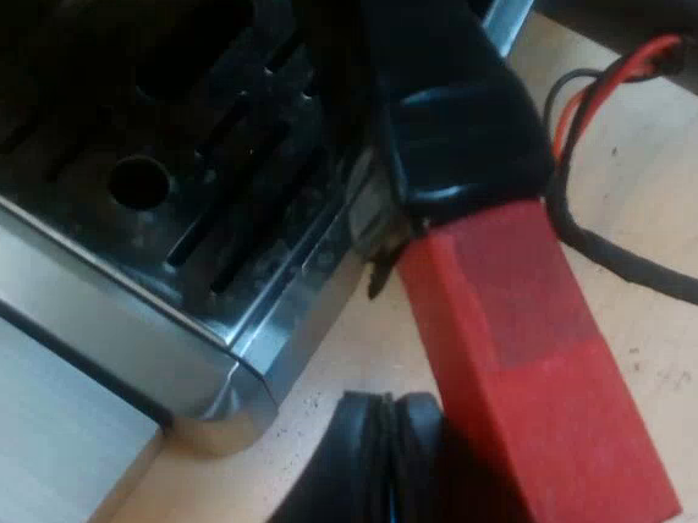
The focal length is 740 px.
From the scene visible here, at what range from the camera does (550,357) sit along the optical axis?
9.6 cm

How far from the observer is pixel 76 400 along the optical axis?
225 mm

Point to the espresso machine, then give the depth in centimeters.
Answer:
[106,286], 23.4 centimeters

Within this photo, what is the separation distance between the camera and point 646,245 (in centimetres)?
34.4

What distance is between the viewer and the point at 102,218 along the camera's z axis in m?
0.238

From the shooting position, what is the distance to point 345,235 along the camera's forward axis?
0.257 m

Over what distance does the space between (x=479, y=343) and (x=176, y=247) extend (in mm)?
162

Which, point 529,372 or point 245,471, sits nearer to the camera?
point 529,372

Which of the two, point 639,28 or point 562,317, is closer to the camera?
point 562,317

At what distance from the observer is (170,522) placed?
0.871 feet

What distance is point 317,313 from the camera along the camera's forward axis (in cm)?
25.6

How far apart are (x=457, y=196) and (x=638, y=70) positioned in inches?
4.01

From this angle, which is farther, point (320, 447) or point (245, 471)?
point (245, 471)

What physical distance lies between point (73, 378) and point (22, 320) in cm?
2.4

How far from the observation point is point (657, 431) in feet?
1.032

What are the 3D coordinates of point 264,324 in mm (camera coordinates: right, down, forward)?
(-27, 20, 239)

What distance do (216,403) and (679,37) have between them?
0.162 meters

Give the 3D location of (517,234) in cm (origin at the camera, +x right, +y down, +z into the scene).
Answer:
(2.3, -0.4, 10.1)
